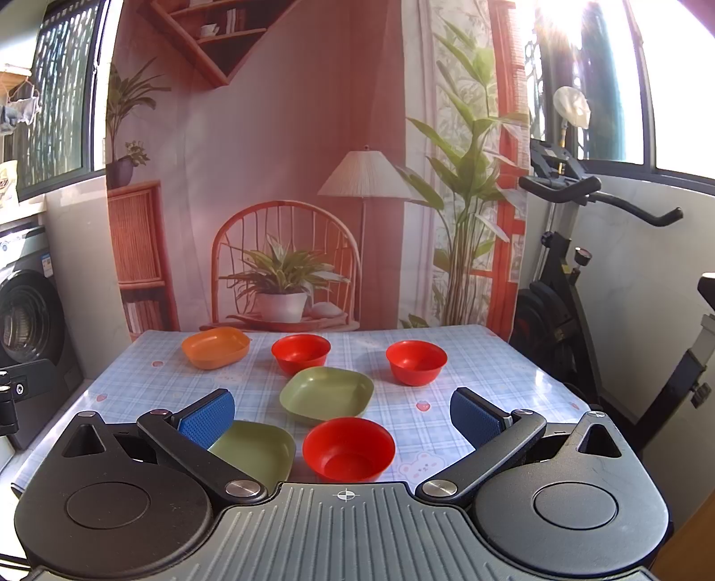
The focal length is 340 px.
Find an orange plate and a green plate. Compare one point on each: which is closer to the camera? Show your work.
Orange plate: at (224, 343), depth ≈ 74.6 cm
Green plate: at (318, 394), depth ≈ 57.9 cm
Compare the depths: 57.9 < 74.6
Closer: green plate
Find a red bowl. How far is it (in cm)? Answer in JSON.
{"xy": [415, 354], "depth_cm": 66.1}
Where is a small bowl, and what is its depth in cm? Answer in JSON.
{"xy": [343, 448], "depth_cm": 44.0}
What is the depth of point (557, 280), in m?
0.879
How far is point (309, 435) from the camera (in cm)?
42.0
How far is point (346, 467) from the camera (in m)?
0.413
